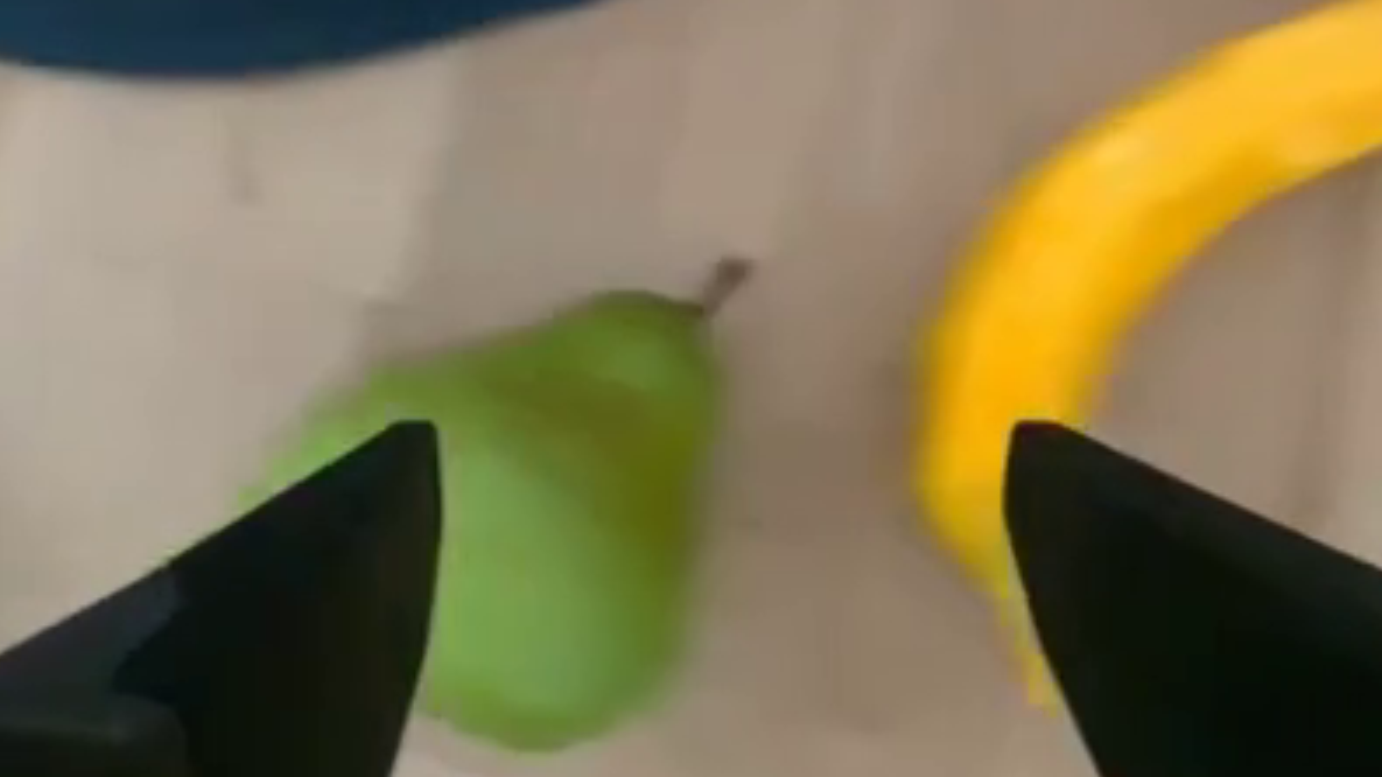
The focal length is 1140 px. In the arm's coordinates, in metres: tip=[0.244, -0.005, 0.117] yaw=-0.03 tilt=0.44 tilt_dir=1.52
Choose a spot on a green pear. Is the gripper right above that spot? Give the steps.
Green pear: pixel (530, 505)
Going straight down, the gripper lands at: (674, 445)
Error right in the image ≈ -0.024 m
Error up in the image ≈ -0.008 m
Image right, in the arm's axes = (cos(yaw), sin(yaw)) = (cos(-0.03), sin(-0.03)) = (1.000, -0.030)
Image up, in the arm's axes = (-sin(yaw), cos(yaw)) = (0.030, 1.000)
Move = error right × image right + error up × image up = -0.024 × (1.000, -0.030) + (-0.008) × (0.030, 1.000) = (-0.024, -0.007) m
New position = tip + move = (0.244, -0.005) + (-0.024, -0.007) = (0.220, -0.012) m
Distance to move = √((-0.024)² + (-0.007)²) = 0.025 m
Lined up (within 0.02 m)? 0.025 ≥ 0.02, so no
